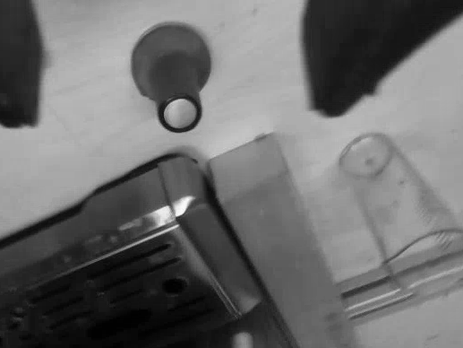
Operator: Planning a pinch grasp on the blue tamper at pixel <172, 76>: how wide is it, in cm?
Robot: 4.7
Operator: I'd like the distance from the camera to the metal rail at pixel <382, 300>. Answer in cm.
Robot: 48.5
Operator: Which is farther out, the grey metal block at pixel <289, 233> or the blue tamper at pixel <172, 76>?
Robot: grey metal block
